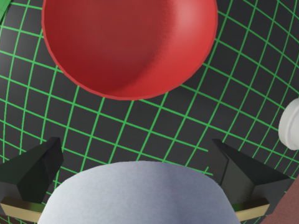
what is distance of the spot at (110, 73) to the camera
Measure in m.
0.208 m.
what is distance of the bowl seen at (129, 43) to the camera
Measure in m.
0.216 m.
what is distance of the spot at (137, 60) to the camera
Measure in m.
0.218 m.
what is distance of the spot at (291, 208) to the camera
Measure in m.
1.607 m.
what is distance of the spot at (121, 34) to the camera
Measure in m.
0.212 m.
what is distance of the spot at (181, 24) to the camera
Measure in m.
0.203 m.
